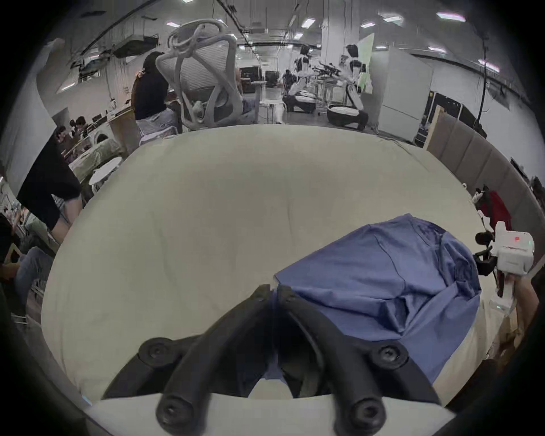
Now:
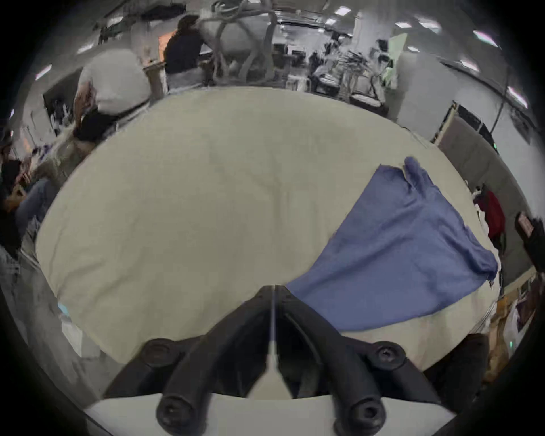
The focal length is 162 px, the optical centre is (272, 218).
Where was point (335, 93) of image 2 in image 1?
[312, 109]
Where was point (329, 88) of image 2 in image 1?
[306, 105]
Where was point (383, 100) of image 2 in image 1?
[361, 107]
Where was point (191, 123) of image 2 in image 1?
[147, 201]
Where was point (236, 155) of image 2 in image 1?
[188, 263]
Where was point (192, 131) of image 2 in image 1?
[146, 218]
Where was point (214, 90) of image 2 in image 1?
[178, 140]
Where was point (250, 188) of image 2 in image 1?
[204, 318]
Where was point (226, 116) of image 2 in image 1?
[182, 187]
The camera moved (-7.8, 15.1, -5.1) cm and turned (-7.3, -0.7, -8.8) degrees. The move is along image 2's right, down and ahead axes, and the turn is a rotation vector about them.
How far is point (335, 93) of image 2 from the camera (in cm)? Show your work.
In image 1: (312, 109)
Lens distortion: too large to triangulate
Depth by eye: about 252.9 cm
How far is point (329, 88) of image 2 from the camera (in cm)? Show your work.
In image 1: (306, 105)
Lens distortion: too large to triangulate
Depth by eye: about 246.6 cm
